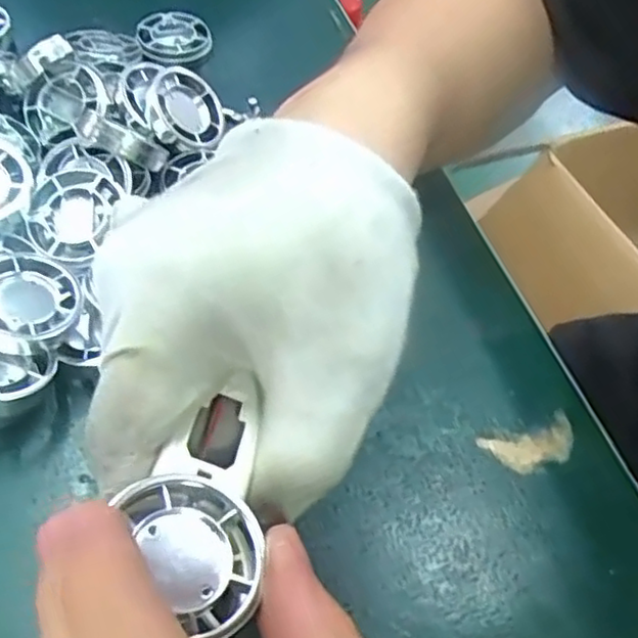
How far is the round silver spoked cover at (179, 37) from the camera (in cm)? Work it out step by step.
Edges: (135, 37), (213, 38)
Physical span ≈ 4.1 cm
Span in pixels = √((213 − 135)² + (38 − 37)²) = 78 px
Focal length ≈ 710 px
Depth = focal length × physical span ÷ span in pixels = 710 × 4.1 ÷ 78 = 37.3 cm
